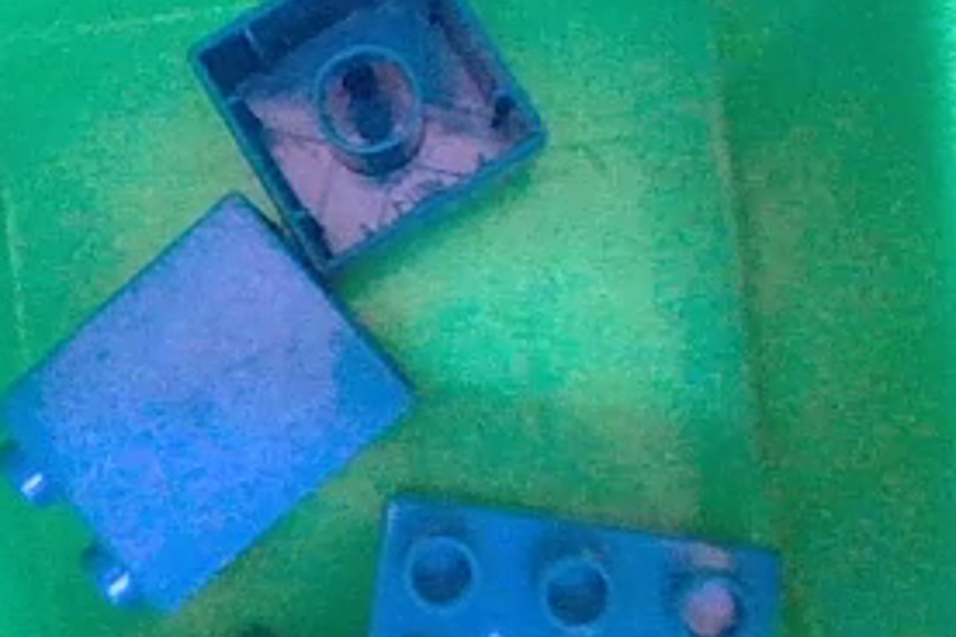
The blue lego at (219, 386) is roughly 3.8 centimetres across.
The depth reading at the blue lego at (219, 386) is 15.6 centimetres.
